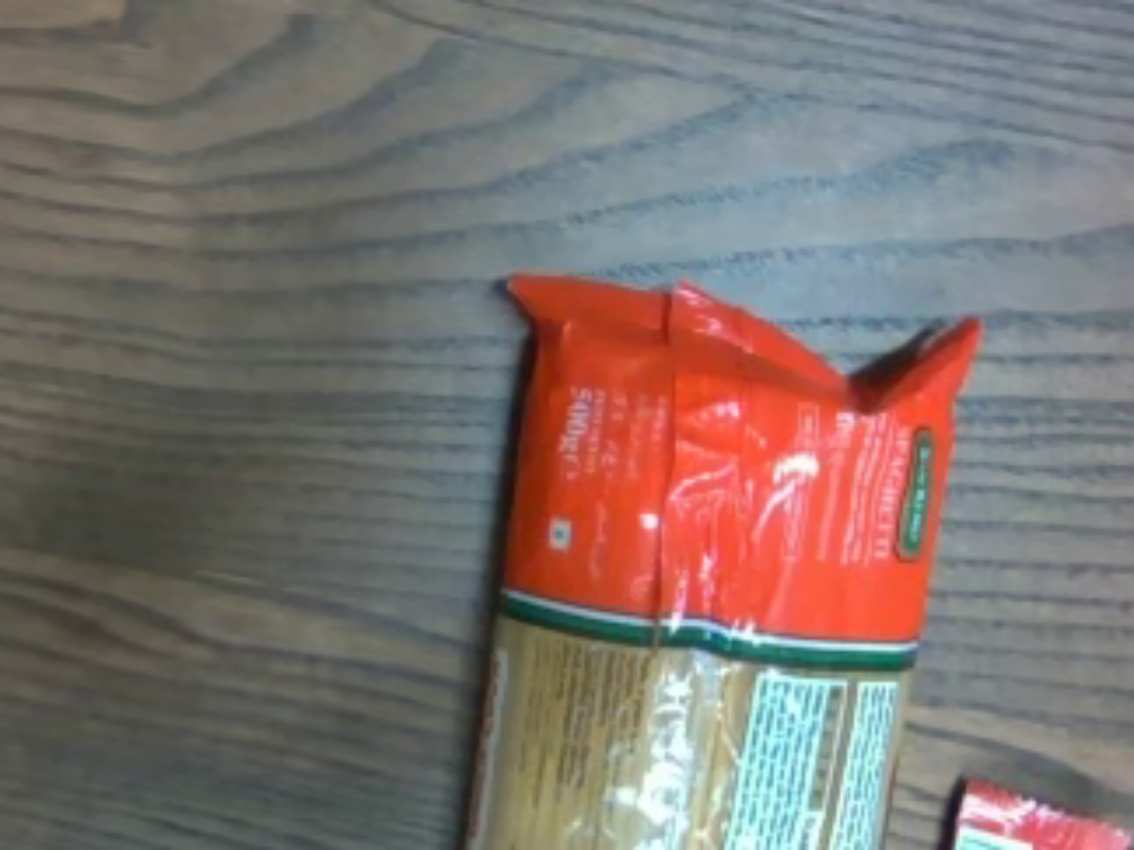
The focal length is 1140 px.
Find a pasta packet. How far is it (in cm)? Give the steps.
Position in the image: (712, 799)
Edges: (480, 728), (894, 772)
Size in the image = √((894 - 480)² + (772 - 728)²) = 416 px
Real size ≈ 8.1 cm
Depth = focal length × real size / size in the image = 1140 × 8.1 / 416 = 22.2 cm
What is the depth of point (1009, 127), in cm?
23.3
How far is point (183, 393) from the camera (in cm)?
24.4
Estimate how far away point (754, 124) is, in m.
0.234
